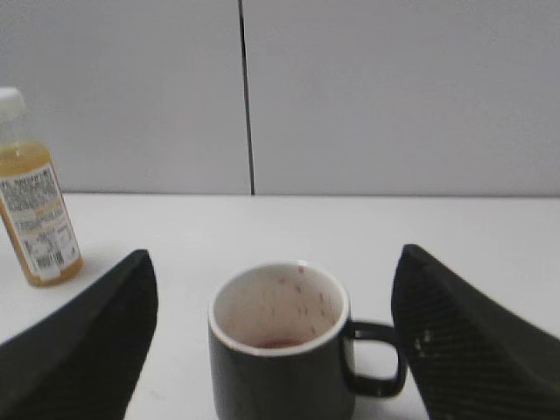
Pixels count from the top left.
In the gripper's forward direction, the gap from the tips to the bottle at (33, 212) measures 23.4 centimetres.
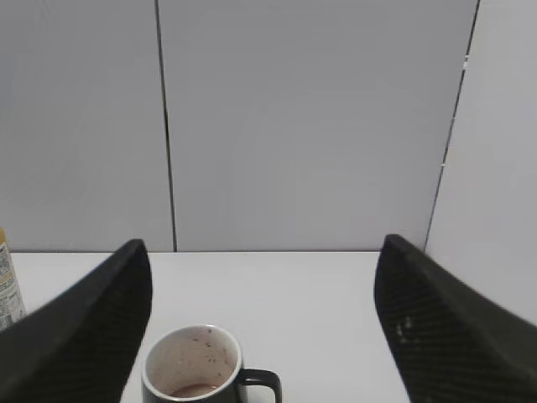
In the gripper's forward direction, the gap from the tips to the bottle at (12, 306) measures 26.4 centimetres.
